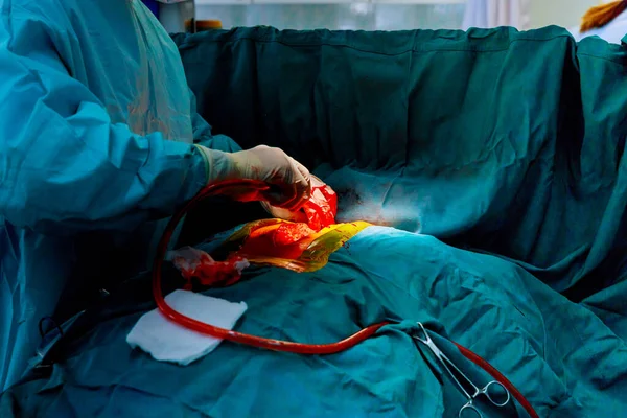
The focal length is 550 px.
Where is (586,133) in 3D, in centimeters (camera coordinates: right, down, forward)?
(67, -19, 135)

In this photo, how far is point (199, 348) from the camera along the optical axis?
78 centimetres

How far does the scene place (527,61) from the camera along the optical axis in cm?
141

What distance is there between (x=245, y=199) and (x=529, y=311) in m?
0.62

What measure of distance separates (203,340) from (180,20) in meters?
1.37

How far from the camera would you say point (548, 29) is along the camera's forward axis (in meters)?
1.39

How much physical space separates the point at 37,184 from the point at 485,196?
1.08 metres

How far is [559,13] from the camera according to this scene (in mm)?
2461

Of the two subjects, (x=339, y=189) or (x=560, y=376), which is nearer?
(x=560, y=376)

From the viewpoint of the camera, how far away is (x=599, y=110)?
1.33 metres

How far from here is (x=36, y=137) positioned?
70cm

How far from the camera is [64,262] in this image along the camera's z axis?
0.89 meters

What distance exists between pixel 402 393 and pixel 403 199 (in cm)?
84

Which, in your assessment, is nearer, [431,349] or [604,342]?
[431,349]

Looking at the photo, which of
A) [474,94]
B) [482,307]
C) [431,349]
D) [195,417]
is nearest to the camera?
[195,417]

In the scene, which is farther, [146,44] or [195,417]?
[146,44]

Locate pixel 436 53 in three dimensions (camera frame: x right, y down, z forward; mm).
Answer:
(334, -422, 1493)

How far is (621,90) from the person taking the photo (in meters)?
1.32

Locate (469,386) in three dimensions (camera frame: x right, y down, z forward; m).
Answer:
(0.25, 0.28, 0.88)

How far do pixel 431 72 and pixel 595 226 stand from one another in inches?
23.0

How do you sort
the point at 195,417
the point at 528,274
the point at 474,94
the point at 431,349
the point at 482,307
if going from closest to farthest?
the point at 195,417
the point at 431,349
the point at 482,307
the point at 528,274
the point at 474,94

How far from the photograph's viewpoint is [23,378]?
31.9 inches

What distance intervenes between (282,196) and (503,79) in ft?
2.38
